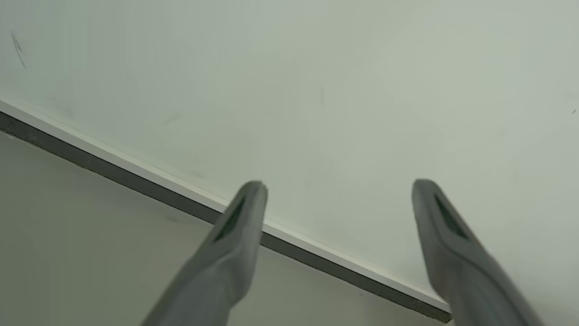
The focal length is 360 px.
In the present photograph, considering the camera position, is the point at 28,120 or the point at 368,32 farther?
the point at 28,120

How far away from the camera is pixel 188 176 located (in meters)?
0.755

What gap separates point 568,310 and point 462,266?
1.108 m

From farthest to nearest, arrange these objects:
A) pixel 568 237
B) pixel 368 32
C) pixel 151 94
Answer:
pixel 568 237
pixel 151 94
pixel 368 32

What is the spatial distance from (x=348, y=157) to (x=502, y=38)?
33.8 centimetres

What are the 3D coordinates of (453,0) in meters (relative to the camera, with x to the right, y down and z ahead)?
(0.256, -0.254, 0.536)

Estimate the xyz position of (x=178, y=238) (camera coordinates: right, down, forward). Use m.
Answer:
(-0.218, 0.150, 0.746)

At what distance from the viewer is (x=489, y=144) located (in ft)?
2.159

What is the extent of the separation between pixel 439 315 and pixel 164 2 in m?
0.927

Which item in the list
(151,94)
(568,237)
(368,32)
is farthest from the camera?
(568,237)

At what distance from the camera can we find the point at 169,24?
598 millimetres

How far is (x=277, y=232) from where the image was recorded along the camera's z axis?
31.63 inches

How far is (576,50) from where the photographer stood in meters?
0.551

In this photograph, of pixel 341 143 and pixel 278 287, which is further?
pixel 278 287

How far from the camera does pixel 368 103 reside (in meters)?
0.639

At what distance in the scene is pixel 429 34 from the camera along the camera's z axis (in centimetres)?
56.6

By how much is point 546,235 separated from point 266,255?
64.0 cm

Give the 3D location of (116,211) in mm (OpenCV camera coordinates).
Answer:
(-325, 91, 720)

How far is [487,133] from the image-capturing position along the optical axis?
0.647m

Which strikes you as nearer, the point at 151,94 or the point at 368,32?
the point at 368,32

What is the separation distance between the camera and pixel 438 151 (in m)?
0.677

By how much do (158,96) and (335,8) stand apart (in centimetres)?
34.4

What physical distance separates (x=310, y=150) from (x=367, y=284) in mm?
399
